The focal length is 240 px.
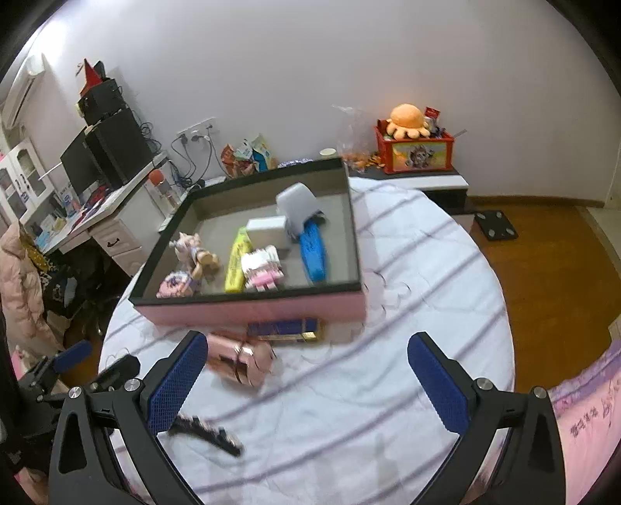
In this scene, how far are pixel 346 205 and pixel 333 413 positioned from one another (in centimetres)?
27.1

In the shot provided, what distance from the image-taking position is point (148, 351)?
0.251 meters

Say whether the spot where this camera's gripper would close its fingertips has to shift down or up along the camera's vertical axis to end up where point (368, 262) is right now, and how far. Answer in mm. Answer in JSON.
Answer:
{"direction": "up", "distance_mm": 42}

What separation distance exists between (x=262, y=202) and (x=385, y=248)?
22.3 cm

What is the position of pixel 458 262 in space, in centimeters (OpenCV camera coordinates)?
(17.3, -0.5, 23.2)

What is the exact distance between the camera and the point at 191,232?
39.0 cm

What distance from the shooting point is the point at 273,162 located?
113.4 centimetres

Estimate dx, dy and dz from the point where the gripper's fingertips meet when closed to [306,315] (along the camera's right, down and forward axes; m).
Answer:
(-0.001, 0.009, 0.092)

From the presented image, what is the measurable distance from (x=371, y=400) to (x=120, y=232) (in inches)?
46.31

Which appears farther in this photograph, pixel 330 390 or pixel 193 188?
pixel 193 188

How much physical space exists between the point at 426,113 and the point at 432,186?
406 millimetres

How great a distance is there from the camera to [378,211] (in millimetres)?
315

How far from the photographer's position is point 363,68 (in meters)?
0.767

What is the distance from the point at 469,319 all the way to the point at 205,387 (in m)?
0.273

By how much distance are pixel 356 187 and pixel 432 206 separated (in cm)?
12.7

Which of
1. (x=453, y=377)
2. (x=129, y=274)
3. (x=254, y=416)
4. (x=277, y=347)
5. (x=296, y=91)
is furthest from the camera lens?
(x=129, y=274)

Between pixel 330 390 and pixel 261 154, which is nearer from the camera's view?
pixel 330 390

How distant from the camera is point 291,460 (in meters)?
0.149

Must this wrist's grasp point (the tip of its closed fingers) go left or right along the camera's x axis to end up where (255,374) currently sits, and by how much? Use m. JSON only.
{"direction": "left", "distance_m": 0.045}

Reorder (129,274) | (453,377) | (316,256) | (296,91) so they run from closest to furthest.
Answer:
(453,377) → (316,256) → (296,91) → (129,274)

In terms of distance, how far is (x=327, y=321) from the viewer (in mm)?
227

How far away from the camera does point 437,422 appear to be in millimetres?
140

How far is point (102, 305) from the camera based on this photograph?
1362mm

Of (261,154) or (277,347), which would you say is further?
(261,154)

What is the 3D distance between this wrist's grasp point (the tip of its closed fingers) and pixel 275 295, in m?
0.079

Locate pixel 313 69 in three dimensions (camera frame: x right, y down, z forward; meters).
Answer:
(0.029, -0.870, 0.792)

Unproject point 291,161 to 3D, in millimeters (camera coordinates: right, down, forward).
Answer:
(-79, -548, 1160)
